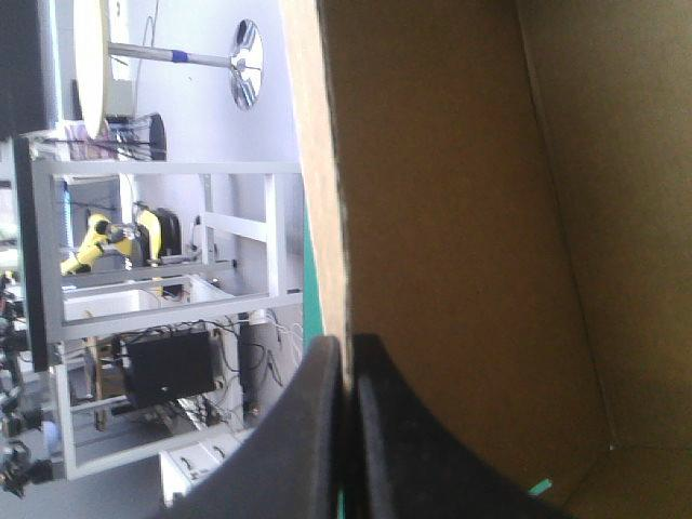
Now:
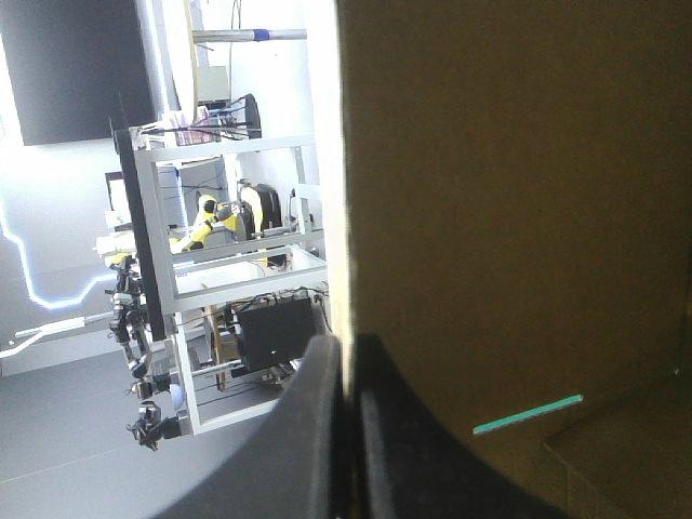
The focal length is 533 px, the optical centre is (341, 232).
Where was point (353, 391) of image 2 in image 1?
on the gripper
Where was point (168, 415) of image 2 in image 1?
[39, 457]
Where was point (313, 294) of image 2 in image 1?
[212, 328]
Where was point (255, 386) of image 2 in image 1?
[137, 426]
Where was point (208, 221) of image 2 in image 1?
[98, 242]
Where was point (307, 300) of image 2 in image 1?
[205, 333]
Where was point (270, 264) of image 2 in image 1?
[165, 294]
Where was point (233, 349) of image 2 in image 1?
[117, 384]
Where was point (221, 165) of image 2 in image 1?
[115, 185]
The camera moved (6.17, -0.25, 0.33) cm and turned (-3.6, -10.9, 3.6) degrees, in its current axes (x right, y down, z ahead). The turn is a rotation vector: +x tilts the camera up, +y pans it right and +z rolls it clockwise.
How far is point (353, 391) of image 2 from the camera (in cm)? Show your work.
Same point in image 1: it moves with the camera, so can't triangulate
Estimated depth ~ 10.0 cm
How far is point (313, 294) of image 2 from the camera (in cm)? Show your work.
Same point in image 1: (212, 328)
Lens distortion: small
Without the rotation = (212, 328) rotated by (3.6, 10.9, -3.6) degrees = (321, 296)
Disparity in x = 321 - 313 = 8 px, too small to triangulate
Estimated depth ~ 371.9 cm
